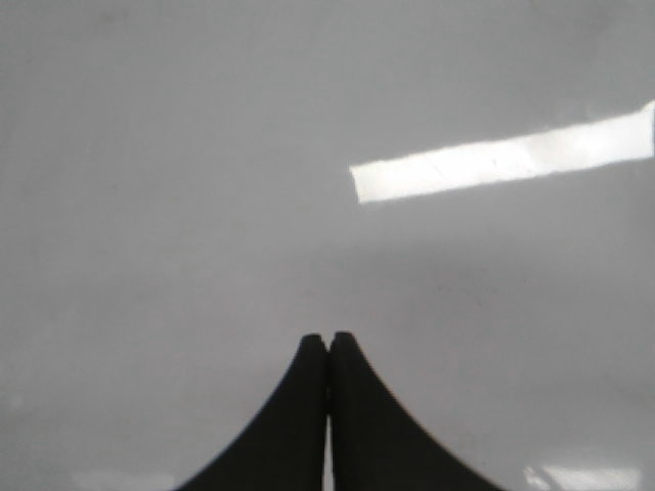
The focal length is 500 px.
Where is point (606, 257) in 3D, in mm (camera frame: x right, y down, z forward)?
(131, 11, 240)

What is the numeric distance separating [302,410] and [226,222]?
23.0cm

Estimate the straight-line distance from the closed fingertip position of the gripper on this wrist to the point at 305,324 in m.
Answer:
0.16

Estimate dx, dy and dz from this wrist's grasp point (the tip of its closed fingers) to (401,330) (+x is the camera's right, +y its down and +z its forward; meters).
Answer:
(0.036, 0.018, 0.144)

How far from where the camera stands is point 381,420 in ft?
0.26

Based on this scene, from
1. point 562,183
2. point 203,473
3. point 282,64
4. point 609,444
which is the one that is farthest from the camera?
point 282,64

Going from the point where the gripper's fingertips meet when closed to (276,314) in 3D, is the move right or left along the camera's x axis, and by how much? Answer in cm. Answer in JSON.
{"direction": "left", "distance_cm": 3.2}

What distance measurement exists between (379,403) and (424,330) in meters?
0.18

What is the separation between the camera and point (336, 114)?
0.974ft

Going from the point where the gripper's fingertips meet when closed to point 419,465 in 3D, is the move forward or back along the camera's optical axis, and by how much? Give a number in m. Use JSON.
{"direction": "back", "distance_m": 0.051}

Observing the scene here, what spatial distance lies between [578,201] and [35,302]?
0.33 meters

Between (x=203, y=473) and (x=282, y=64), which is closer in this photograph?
(x=203, y=473)

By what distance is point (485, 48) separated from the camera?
27.9 cm

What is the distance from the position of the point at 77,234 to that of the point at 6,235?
60 mm

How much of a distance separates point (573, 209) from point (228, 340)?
0.20 meters

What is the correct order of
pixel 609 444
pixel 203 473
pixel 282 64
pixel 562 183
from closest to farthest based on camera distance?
pixel 203 473
pixel 609 444
pixel 562 183
pixel 282 64

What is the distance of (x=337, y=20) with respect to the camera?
12.39 inches

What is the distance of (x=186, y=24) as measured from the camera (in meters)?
0.35

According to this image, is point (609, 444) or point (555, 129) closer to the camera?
point (609, 444)

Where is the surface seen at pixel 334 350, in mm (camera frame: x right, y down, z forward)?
(1, 24, 105)

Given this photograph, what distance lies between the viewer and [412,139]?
0.916 ft

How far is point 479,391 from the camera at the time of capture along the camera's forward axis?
0.807ft

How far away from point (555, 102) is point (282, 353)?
0.645 ft

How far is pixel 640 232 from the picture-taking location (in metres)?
0.24

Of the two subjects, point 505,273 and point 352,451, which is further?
point 505,273

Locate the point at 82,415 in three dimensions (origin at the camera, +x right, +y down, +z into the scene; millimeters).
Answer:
(-149, 108, 303)

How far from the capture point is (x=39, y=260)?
33.7 centimetres
